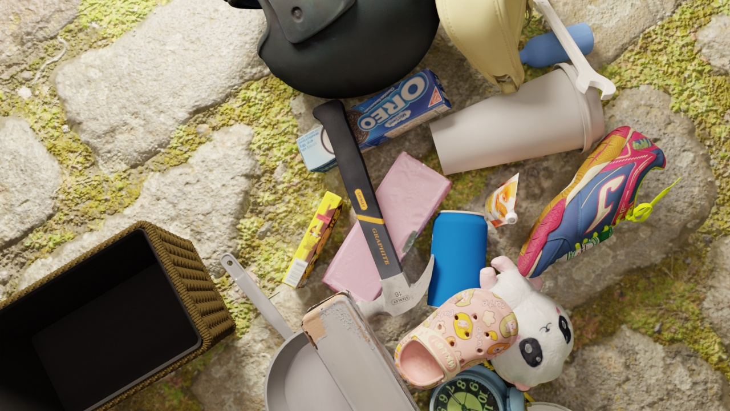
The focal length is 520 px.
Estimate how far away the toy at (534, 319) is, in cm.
72.7
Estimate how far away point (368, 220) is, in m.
0.72
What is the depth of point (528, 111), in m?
0.69
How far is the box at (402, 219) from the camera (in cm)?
77.5
